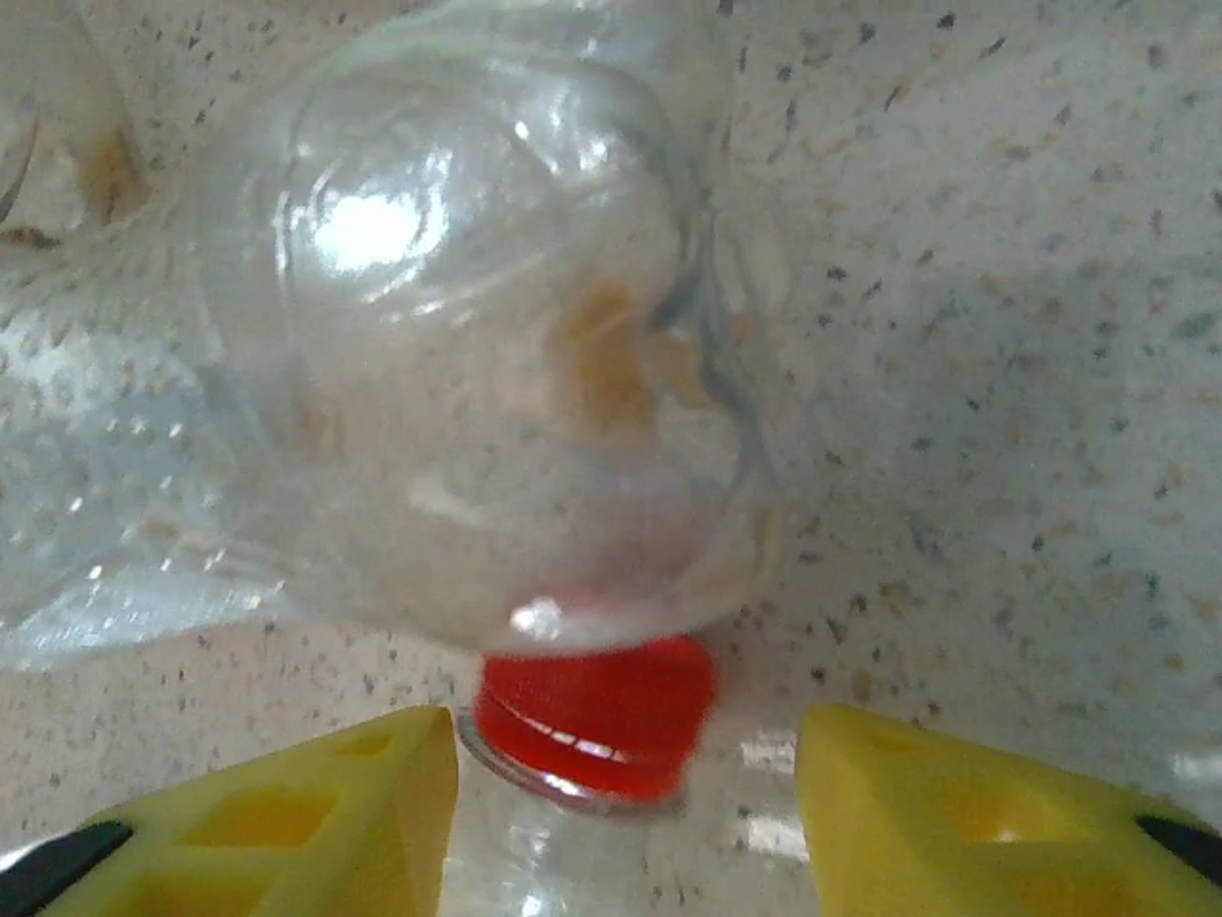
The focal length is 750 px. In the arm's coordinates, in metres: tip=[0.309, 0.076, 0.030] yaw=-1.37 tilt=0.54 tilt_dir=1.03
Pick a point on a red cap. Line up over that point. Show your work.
Red cap: pixel (608, 725)
Spot straight below the gripper: (625, 743)
Gap right in the picture ≈ -0.001 m
Gap up in the picture ≈ 0.003 m
Picture right, in the arm's axes = (cos(yaw), sin(yaw)) = (cos(-1.37), sin(-1.37)) = (0.199, -0.980)
Picture up, in the arm's axes = (-sin(yaw), cos(yaw)) = (0.980, 0.199)
Move = gap right × picture right + gap up × picture up = -0.001 × (0.199, -0.980) + 0.003 × (0.980, 0.199) = (0.003, 0.002) m
Goal = tip + move = (0.309, 0.076) + (0.003, 0.002) = (0.312, 0.078) m
Length of the move = √(0.003² + 0.002²) = 0.004 m
Lined up to begin with (within 0.02 m)? 0.004 < 0.02, so yes
